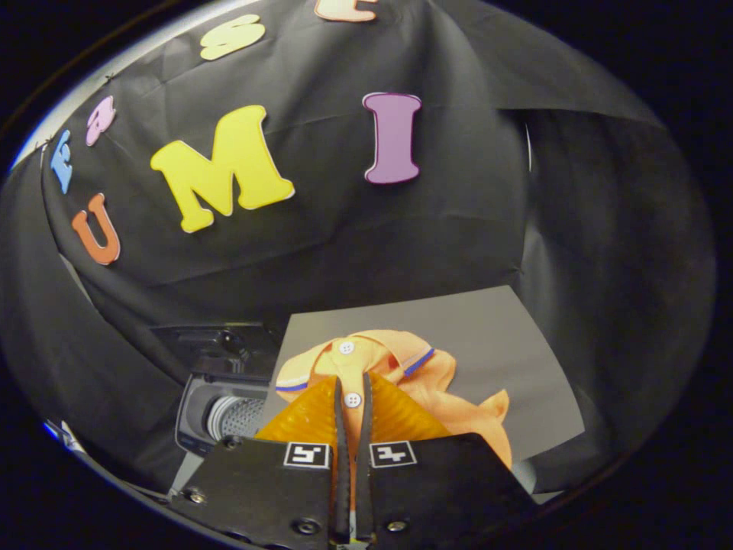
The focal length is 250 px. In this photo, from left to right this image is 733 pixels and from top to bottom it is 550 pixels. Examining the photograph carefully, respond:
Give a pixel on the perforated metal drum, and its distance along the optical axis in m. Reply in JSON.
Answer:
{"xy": [238, 417], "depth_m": 0.491}

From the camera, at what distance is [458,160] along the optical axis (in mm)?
538

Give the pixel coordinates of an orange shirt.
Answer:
(451, 404)

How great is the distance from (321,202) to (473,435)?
2.053 feet

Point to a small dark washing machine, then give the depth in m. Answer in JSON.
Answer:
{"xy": [201, 383], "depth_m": 0.495}

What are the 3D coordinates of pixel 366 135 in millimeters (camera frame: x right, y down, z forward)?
(3, -385, 502)

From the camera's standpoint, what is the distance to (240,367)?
453mm

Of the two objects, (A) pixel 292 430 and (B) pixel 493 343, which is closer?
(A) pixel 292 430

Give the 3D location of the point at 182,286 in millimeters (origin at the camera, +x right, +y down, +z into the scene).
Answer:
(-648, 47, 688)

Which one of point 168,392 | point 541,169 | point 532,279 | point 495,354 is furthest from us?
point 168,392

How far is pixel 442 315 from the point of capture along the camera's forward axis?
334 millimetres

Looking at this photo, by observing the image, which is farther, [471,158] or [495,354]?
[471,158]

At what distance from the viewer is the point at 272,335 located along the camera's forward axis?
404 mm

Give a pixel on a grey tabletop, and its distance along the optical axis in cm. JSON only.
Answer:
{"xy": [495, 328], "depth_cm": 28.9}

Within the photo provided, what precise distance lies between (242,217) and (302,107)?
36.6 cm

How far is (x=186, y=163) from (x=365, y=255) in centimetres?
61.0

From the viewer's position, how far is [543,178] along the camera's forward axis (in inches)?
17.59

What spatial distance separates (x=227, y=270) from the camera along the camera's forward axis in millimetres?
678

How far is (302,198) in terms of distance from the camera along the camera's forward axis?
0.585 m

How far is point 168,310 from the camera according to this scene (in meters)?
0.745

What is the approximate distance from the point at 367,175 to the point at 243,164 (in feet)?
1.037
